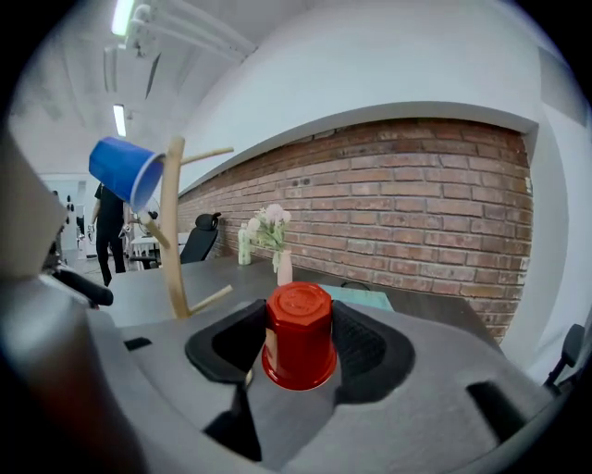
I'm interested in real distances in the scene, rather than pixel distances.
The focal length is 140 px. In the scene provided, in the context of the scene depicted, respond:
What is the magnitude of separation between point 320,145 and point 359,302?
2.279ft

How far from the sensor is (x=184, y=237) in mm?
1230

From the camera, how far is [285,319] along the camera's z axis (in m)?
0.094

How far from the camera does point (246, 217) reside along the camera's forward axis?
1001 mm

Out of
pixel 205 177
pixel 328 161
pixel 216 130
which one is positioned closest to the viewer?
pixel 328 161

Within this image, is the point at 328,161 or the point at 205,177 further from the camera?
the point at 205,177

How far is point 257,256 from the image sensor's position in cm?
89.9

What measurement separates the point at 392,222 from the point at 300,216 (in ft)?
1.416

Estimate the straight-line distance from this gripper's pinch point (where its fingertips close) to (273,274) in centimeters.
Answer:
53.6

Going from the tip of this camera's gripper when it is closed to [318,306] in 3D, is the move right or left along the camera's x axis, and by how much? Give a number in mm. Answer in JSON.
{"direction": "right", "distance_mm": 24}

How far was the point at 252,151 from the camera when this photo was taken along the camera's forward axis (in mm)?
790

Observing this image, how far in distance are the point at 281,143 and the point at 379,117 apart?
1.652 feet

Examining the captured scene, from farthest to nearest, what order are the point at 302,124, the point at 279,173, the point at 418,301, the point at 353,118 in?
the point at 279,173 > the point at 302,124 > the point at 353,118 > the point at 418,301

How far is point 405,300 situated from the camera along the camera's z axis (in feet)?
1.225

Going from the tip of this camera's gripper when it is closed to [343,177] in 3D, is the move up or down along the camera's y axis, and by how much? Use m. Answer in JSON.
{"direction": "up", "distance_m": 0.300}

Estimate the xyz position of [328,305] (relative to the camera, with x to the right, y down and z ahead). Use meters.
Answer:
(0.026, 0.058, 0.101)

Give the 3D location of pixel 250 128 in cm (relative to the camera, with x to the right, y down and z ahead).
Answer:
(-29.6, -66.9, 74.7)

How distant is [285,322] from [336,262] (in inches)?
22.03

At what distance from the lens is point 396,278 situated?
46.7 centimetres

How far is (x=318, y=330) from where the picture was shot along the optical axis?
95 millimetres

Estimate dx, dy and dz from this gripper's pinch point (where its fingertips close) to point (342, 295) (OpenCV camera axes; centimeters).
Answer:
(14.2, 13.2, 27.1)

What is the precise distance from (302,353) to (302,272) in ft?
1.889

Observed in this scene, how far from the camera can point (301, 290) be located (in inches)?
4.39

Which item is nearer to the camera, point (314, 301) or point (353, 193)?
point (314, 301)

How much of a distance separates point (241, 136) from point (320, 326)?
3.546ft

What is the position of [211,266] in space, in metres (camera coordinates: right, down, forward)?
(-0.447, 0.176, 0.657)
